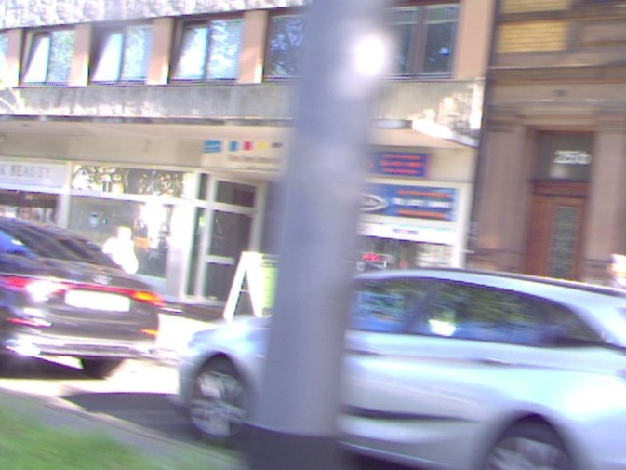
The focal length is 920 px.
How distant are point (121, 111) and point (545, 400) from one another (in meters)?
18.2

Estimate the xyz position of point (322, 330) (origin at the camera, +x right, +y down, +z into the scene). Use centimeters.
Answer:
(5, 44, 444)

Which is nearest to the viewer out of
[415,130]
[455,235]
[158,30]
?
[415,130]

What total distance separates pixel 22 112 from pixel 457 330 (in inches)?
814

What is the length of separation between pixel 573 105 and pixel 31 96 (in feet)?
49.6

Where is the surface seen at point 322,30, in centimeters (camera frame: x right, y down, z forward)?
(6, -93, 448)

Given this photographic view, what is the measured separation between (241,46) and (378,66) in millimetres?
15474

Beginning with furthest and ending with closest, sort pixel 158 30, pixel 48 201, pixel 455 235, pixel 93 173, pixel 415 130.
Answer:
pixel 48 201, pixel 93 173, pixel 158 30, pixel 455 235, pixel 415 130

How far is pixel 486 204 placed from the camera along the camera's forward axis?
49.7ft

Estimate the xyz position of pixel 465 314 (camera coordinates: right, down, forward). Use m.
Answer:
(1.04, 0.52, 6.21)

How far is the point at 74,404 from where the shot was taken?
8399mm

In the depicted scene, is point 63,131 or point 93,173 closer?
point 63,131

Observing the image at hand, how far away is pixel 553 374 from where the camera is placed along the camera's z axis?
205 inches

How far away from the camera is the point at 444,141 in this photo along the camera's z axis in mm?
14869

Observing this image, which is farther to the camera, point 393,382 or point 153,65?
point 153,65

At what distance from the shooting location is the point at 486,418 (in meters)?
5.37

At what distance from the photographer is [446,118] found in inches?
616

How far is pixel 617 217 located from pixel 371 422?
878 centimetres

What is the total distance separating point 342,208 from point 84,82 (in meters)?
19.8

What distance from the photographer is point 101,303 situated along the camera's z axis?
9.07 meters

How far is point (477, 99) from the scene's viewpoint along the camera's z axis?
1523 centimetres

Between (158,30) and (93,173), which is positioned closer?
(158,30)

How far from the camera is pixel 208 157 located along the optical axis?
20112 millimetres
